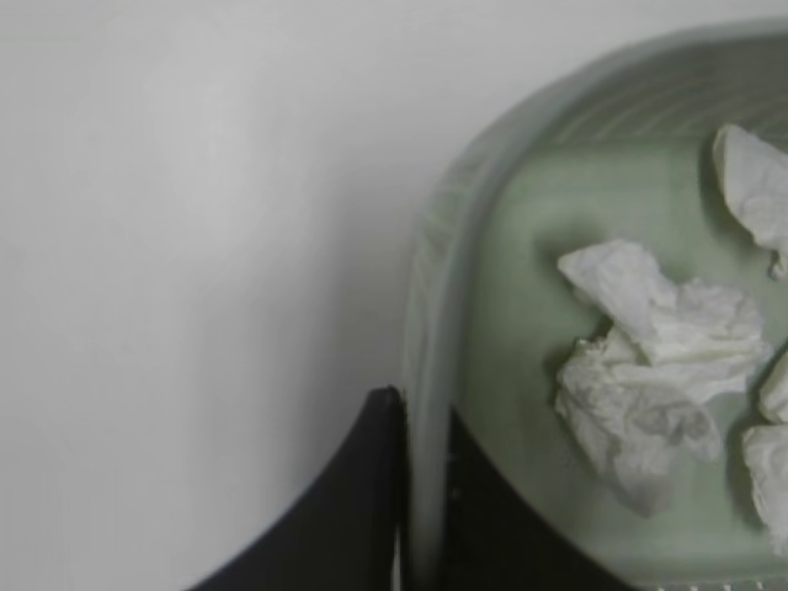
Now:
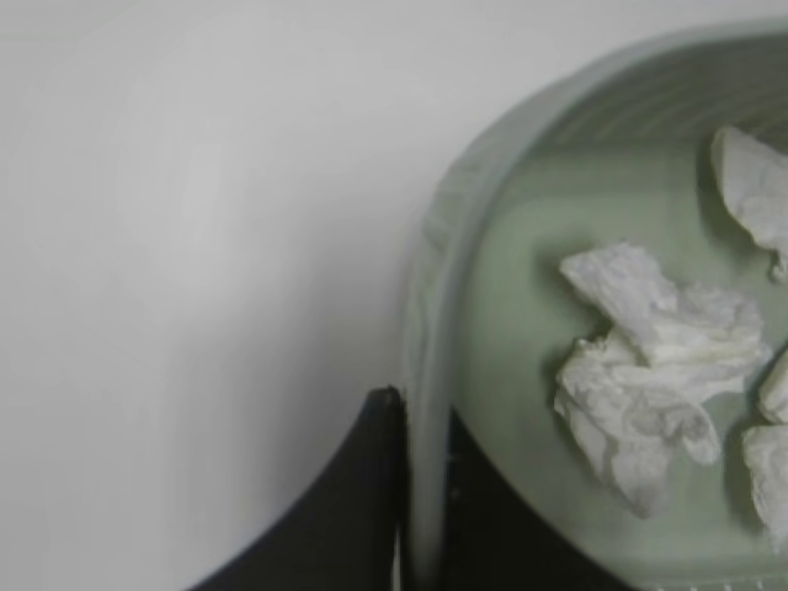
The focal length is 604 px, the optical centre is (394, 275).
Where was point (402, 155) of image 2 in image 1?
[421, 29]
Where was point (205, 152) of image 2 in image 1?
[205, 25]
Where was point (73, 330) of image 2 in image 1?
[77, 221]
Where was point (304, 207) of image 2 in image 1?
[315, 88]
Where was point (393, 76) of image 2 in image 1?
out of view
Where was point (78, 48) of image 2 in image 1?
out of view
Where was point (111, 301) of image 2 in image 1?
[115, 190]
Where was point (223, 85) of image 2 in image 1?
out of view
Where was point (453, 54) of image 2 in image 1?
out of view
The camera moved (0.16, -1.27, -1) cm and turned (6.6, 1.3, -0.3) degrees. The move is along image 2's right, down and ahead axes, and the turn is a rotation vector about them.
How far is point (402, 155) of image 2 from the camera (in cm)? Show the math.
Same point in image 1: (421, 29)
Lens distortion: small
With the camera's turn undone = (421, 29) rotated by (-6.6, -1.3, 0.3) degrees = (408, 107)
Shift in y = 107 - 155 = -48 px
Pixels from centre = 107 - 275 = -168 px
Depth = (focal length × move down - pixels from centre × move ahead) / shift = (604 × (-1.27) - (-168) × (-1)) / (-48) = (-767.08 - 168) / (-48) = -935.08 / (-48) = 19.5 cm
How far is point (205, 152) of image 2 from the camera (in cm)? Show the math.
Same point in image 1: (205, 25)
Lens distortion: small
With the camera's turn undone = (205, 25) rotated by (-6.6, -1.3, 0.3) degrees = (199, 101)
Shift in y = 101 - 152 = -51 px
Pixels from centre = 101 - 275 = -174 px
Depth = (focal length × move down - pixels from centre × move ahead) / shift = (604 × (-1.27) - (-174) × (-1)) / (-51) = (-767.08 - 174) / (-51) = -941.08 / (-51) = 18.5 cm
